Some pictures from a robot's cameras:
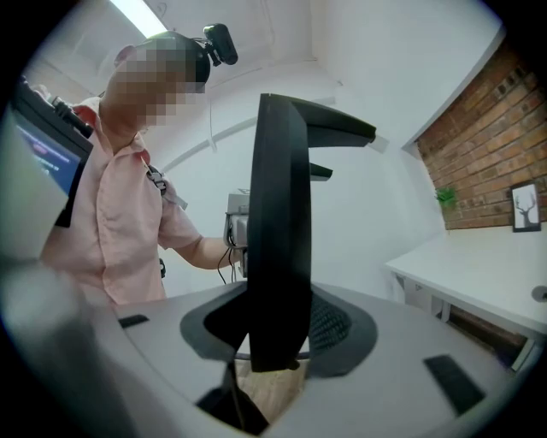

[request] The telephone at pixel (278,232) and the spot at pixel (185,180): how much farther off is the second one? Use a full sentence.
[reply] The depth of the spot at pixel (185,180) exceeds that of the telephone at pixel (278,232) by 1042 millimetres.
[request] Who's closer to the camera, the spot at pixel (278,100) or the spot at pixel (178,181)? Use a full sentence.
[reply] Between the spot at pixel (278,100) and the spot at pixel (178,181), the one more in the foreground is the spot at pixel (278,100).
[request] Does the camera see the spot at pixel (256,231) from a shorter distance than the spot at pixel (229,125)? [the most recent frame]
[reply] yes
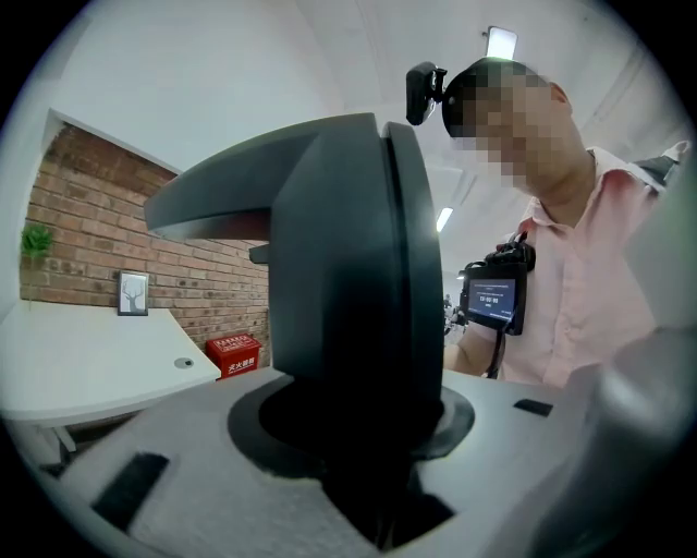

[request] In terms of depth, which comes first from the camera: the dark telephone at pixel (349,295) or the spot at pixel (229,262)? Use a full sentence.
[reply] Of the spot at pixel (229,262) and the dark telephone at pixel (349,295), the one nearer the lens is the dark telephone at pixel (349,295).
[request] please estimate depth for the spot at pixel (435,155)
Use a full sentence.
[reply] The spot at pixel (435,155) appears at a camera distance of 1783 millimetres.
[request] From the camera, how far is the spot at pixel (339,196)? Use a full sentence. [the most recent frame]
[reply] The spot at pixel (339,196) lies at roughly 76 millimetres from the camera.
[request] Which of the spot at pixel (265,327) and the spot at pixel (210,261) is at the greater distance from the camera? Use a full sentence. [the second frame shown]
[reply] Depth comparison of the spot at pixel (265,327) and the spot at pixel (210,261): the farther is the spot at pixel (265,327).
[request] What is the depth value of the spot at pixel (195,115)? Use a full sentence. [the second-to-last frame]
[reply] The camera is separated from the spot at pixel (195,115) by 1201 millimetres.
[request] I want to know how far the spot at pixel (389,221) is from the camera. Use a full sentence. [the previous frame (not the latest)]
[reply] The spot at pixel (389,221) lies at roughly 737 millimetres from the camera.
